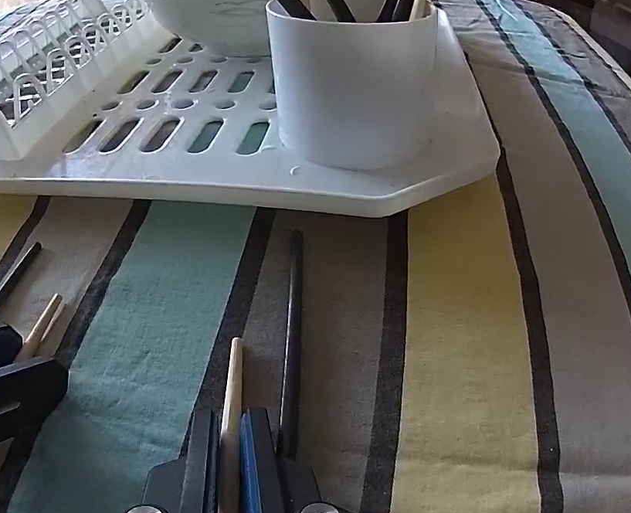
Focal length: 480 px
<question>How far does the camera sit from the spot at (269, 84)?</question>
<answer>10.0 inches</answer>
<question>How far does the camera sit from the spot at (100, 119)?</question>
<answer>9.1 inches</answer>
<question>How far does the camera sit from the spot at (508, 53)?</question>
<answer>12.8 inches</answer>
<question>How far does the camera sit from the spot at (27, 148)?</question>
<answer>8.2 inches</answer>
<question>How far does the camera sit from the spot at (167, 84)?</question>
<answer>10.3 inches</answer>
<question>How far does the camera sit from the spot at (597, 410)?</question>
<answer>5.2 inches</answer>
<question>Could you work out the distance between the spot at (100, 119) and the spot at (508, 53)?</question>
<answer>11.6 inches</answer>
